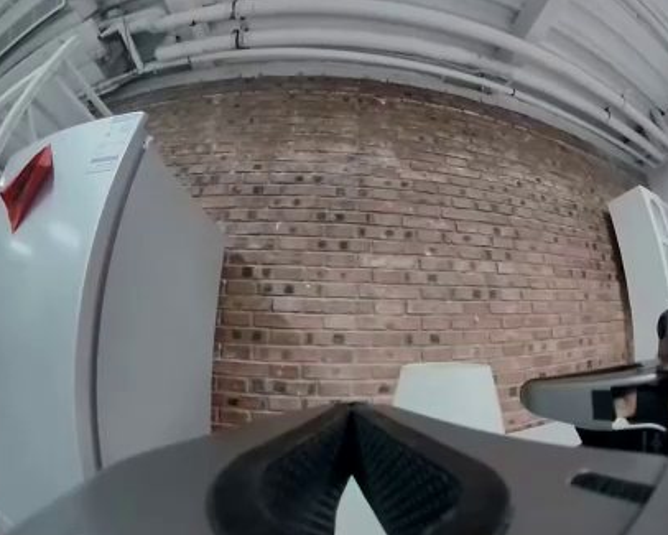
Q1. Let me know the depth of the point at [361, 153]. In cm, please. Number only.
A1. 108.8

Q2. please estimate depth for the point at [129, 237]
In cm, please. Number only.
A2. 39.2

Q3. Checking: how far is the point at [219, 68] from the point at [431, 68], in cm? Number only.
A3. 120.3

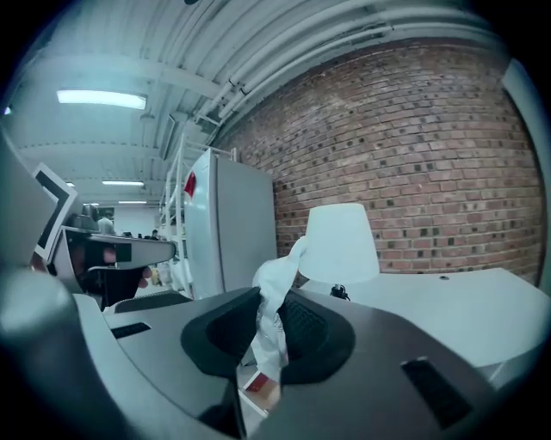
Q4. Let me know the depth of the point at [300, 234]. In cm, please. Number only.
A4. 97.3

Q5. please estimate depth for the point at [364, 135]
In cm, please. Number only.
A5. 63.1

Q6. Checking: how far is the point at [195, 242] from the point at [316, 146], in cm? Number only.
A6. 108.9

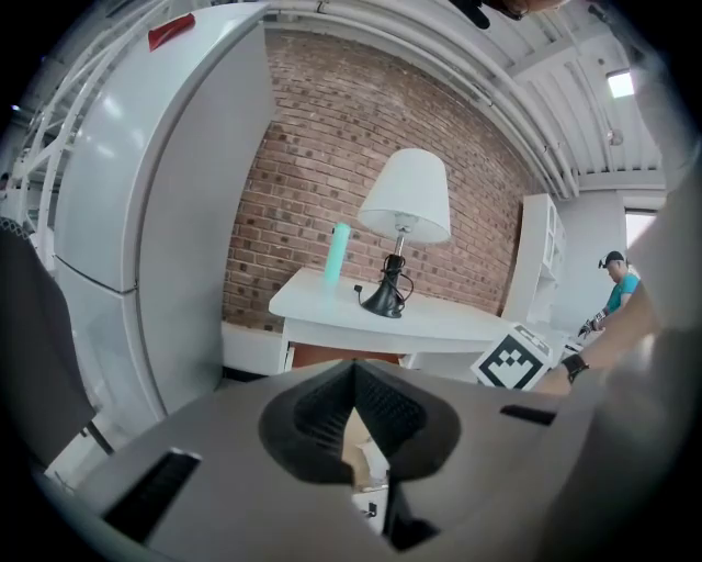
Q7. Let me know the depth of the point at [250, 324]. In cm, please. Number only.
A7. 80.7

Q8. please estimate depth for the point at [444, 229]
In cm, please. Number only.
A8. 28.6

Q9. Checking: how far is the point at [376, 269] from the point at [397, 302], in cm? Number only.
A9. 56.5

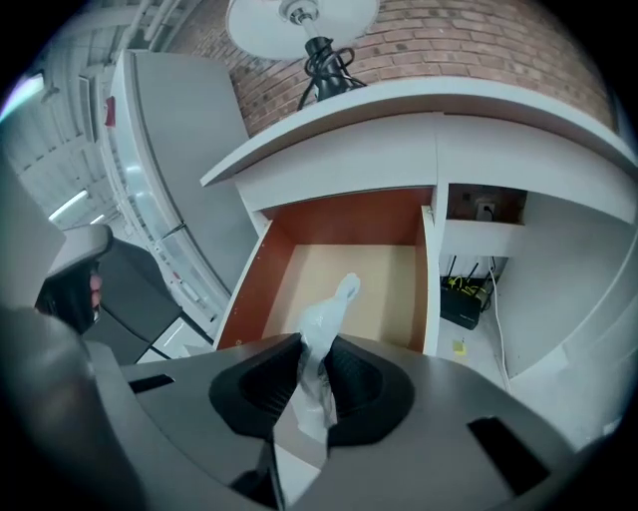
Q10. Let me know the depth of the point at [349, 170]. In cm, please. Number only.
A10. 16.0

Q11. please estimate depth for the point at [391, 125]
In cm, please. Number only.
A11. 10.9

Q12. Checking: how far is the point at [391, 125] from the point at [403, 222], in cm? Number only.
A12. 13.6

